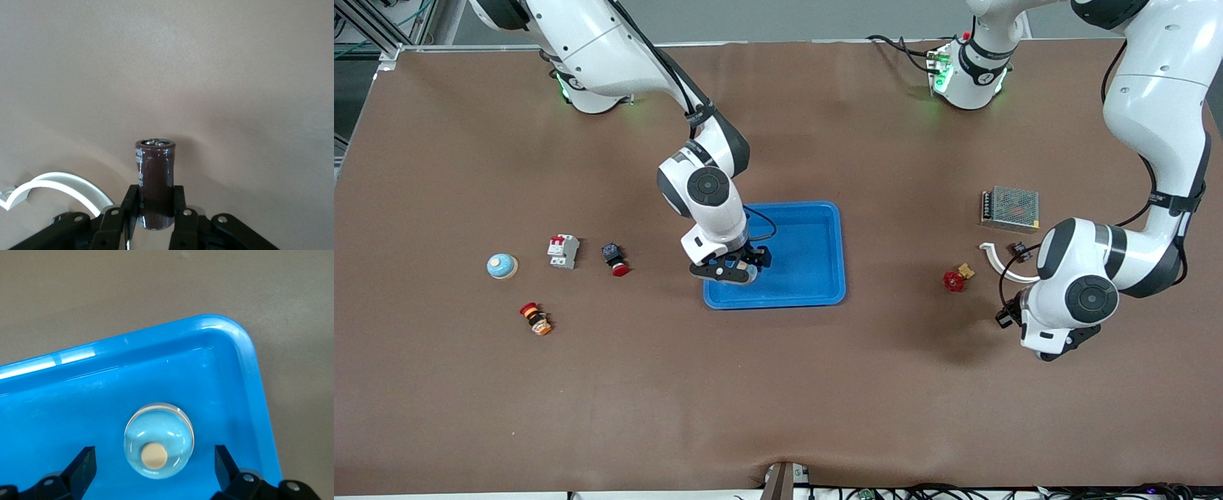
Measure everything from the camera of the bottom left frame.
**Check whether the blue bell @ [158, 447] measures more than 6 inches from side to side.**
no

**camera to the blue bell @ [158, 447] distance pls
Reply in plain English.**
Measured from the camera, the blue bell @ [158, 447] is 6 inches away.

